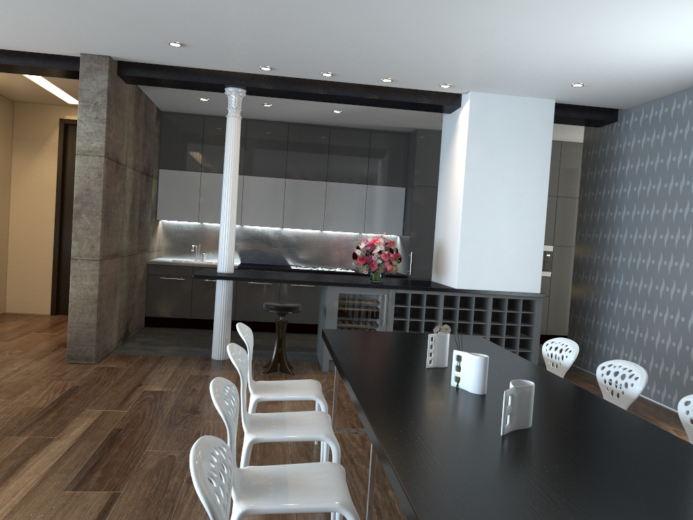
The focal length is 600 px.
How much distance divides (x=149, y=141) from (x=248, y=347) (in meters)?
5.12

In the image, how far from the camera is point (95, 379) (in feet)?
17.5

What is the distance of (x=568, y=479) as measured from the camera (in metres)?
1.81

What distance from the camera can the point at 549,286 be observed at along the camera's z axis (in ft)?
29.0

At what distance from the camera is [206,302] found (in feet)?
27.0

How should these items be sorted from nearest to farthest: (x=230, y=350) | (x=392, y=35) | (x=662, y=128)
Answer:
(x=230, y=350) → (x=392, y=35) → (x=662, y=128)

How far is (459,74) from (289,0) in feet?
6.89

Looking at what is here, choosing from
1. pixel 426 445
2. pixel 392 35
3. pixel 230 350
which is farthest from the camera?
pixel 392 35

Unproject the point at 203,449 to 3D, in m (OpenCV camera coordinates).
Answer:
(-0.38, 0.51, 1.61)

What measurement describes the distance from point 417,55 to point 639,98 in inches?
100

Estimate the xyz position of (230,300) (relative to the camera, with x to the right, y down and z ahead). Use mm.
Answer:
(-1251, 441, 6470)

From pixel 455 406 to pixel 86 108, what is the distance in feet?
15.9

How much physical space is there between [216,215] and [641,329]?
5633 millimetres

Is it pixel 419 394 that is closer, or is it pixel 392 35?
pixel 419 394

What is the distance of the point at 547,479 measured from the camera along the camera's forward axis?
1810 mm

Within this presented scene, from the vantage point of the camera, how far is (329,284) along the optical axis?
20.2ft

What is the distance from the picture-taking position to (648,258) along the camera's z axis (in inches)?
238

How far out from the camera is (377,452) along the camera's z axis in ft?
6.80

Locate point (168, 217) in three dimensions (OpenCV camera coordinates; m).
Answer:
(-2.53, -0.60, 8.52)

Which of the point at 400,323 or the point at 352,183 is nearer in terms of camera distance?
the point at 400,323

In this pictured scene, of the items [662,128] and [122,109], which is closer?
[662,128]

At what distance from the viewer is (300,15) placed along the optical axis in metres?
4.37

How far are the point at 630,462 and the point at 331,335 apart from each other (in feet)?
7.78
